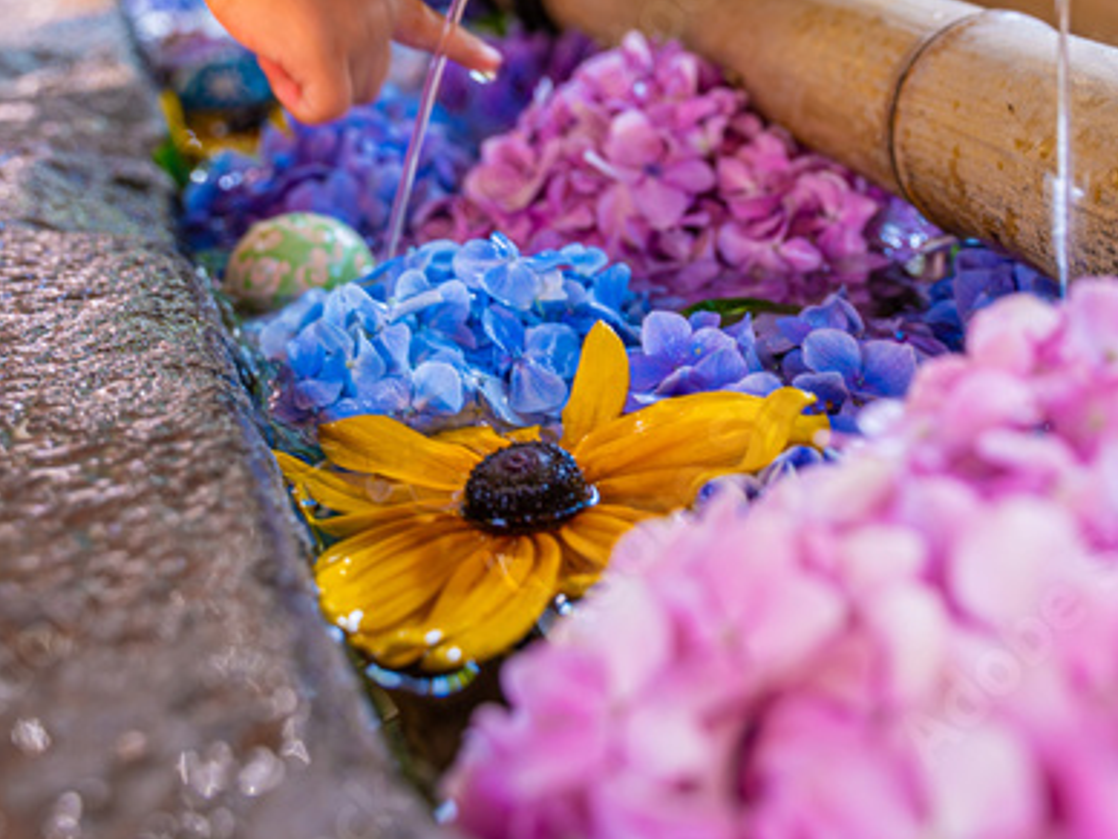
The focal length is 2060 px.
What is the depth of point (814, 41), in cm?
62.3
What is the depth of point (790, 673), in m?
0.353
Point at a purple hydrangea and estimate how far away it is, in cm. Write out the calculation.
Pixel: (672, 185)
Edges: (488, 145), (874, 237)
Size in the image = sqrt((874 - 488)**2 + (237 - 145)**2) = 397 px
Physical size ~ 12.1 cm
Depth = focal length * physical size / size in the image = 2060 * 12.1 / 397 = 62.8 cm
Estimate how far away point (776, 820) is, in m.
0.347
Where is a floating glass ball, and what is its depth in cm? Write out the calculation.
Pixel: (292, 260)
Edges: (226, 281), (361, 237)
Size in the image = sqrt((361 - 226)**2 + (281 - 237)**2) = 142 px
Physical size ~ 4.2 cm
Depth = focal length * physical size / size in the image = 2060 * 4.2 / 142 = 60.9 cm
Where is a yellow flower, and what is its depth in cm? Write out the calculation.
Pixel: (517, 508)
Edges: (321, 583), (805, 393)
Size in the image = sqrt((805 - 321)**2 + (583 - 393)**2) = 520 px
Physical size ~ 11.9 cm
Depth = focal length * physical size / size in the image = 2060 * 11.9 / 520 = 47.1 cm
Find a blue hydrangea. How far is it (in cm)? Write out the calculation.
Pixel: (450, 335)
Edges: (275, 364), (641, 301)
Size in the image = sqrt((641 - 275)**2 + (364 - 301)**2) = 371 px
Physical size ~ 9.6 cm
Depth = focal length * physical size / size in the image = 2060 * 9.6 / 371 = 53.3 cm
